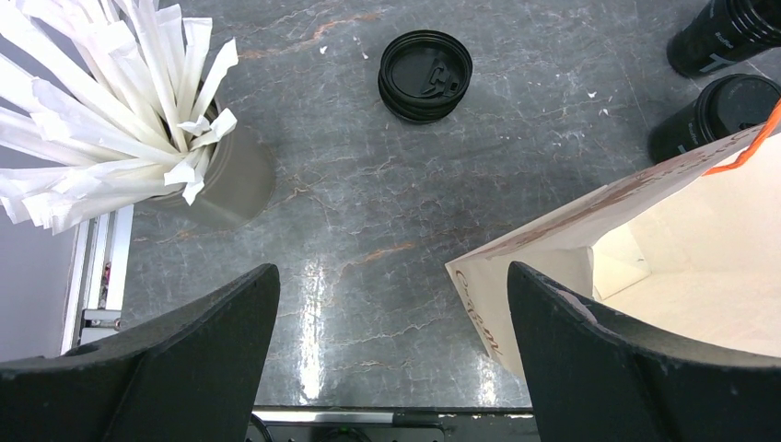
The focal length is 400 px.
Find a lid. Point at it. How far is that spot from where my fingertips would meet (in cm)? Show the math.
Where the fingertips would meet: pixel (391, 272), depth ~ 14.9 cm
Lid: pixel (424, 75), depth ~ 41.0 cm
Forward = object depth - fingertip depth = 41.0 - 14.9 = 26.1 cm
Right of the fingertips ~ 3.0 cm
Down from the fingertips ~ -16.9 cm
Straight-line distance = sqrt(forward**2 + right**2 + down**2) = sqrt(26.1**2 + 3.0**2 + (-16.9)**2) = 31.2 cm
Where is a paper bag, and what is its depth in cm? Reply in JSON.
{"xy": [659, 246], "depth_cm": 40.7}
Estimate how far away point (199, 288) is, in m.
0.403
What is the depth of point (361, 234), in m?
0.423
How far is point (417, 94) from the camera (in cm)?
40.4
